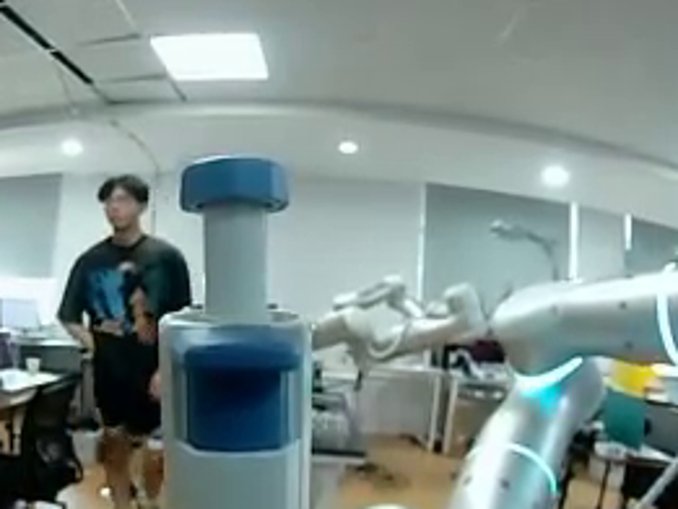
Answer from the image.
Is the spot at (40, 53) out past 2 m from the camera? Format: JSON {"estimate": true}
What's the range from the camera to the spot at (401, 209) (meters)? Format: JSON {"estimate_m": 5.30}
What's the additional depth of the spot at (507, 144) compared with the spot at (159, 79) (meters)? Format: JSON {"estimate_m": 0.60}
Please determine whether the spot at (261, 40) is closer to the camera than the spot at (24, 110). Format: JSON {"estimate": true}
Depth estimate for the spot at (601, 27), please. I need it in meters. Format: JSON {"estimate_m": 2.29}
